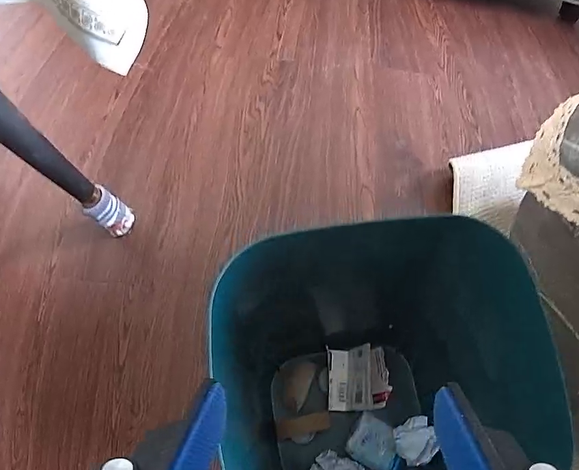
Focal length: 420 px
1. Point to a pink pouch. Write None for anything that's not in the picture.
None
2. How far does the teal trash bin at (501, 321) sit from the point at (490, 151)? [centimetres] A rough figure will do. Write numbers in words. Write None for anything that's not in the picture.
forty-three centimetres
